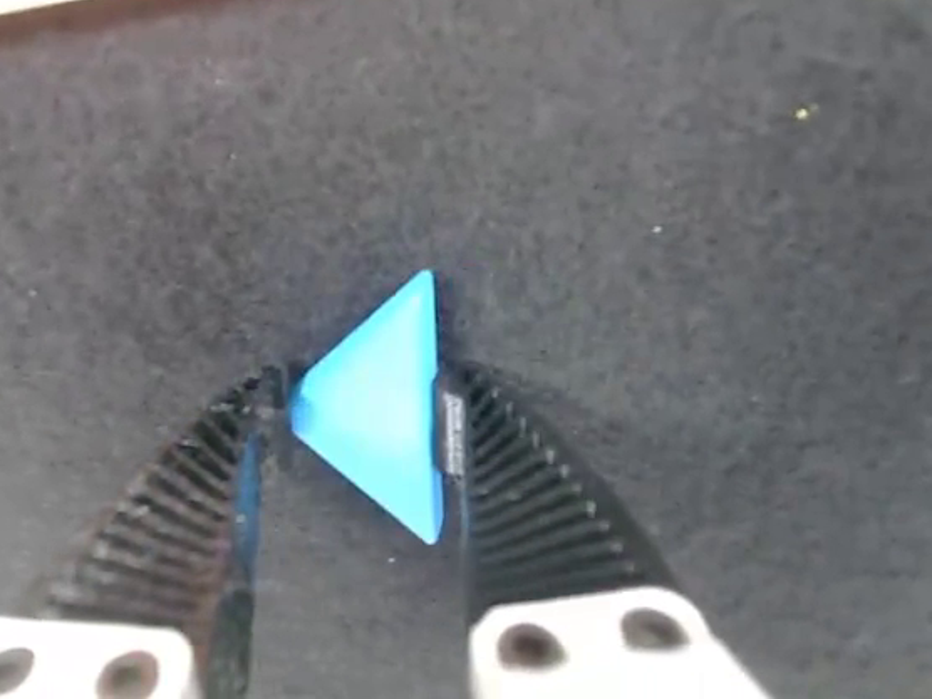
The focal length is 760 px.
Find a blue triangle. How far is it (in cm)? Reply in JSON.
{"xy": [384, 416], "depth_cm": 11.5}
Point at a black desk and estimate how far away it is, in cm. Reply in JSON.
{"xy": [731, 148], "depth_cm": 9.9}
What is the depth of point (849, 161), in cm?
9.8
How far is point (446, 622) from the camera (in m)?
0.15
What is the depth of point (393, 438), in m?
0.12
